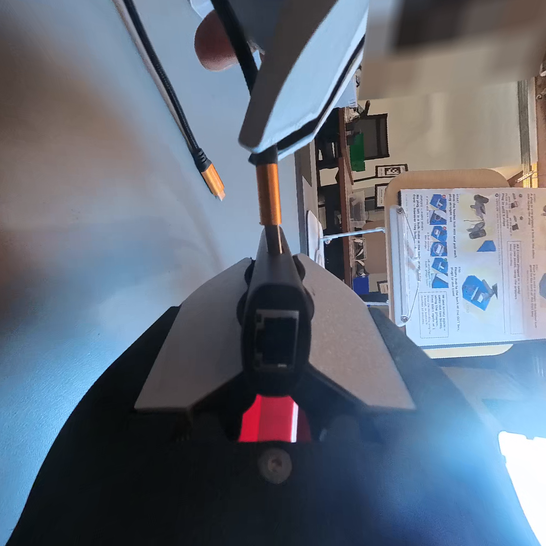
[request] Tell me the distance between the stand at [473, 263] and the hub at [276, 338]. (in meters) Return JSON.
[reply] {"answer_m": 0.559}
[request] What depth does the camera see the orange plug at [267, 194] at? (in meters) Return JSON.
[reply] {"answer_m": 0.082}
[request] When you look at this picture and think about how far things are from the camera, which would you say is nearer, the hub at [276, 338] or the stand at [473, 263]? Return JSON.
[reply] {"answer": "hub"}
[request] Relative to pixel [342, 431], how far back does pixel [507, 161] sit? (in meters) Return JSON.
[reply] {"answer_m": 3.725}
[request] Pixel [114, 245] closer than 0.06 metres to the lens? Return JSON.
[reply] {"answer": false}
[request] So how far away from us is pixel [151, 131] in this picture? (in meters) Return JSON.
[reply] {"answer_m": 0.148}
